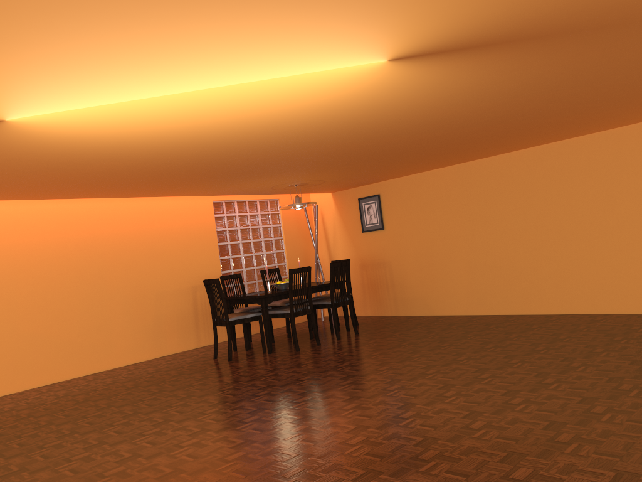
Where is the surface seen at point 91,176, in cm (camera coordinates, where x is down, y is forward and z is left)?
(-49, 420, 173)

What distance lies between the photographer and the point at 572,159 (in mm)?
5399

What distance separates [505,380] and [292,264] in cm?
449

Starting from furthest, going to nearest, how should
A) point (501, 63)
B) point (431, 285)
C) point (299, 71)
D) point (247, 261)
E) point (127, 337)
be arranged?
point (247, 261)
point (431, 285)
point (127, 337)
point (501, 63)
point (299, 71)

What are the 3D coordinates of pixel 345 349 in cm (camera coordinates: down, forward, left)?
(101, 515, -22)

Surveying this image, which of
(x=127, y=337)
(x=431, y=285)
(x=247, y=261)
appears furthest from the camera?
(x=247, y=261)

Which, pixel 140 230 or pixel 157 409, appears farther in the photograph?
pixel 140 230

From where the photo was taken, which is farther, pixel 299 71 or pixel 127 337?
pixel 127 337

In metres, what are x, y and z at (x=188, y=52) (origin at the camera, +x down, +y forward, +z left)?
(-0.69, 2.03, 0.48)

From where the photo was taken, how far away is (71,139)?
3.04 meters

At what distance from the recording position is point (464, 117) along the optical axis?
12.4 feet

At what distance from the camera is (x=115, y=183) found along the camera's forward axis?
4.67 m

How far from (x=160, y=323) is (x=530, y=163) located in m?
4.31

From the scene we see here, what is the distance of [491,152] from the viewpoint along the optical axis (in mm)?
5655

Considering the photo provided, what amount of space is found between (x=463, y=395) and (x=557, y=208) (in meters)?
3.02

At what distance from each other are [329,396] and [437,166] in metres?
3.50

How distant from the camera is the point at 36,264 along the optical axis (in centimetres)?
533

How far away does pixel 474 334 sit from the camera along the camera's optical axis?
16.8 ft

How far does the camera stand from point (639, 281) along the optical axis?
5069 mm

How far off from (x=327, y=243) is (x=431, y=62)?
5.40 meters

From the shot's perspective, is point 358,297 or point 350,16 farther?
point 358,297

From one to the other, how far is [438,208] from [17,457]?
4.85 m

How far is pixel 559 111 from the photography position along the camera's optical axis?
13.1 ft
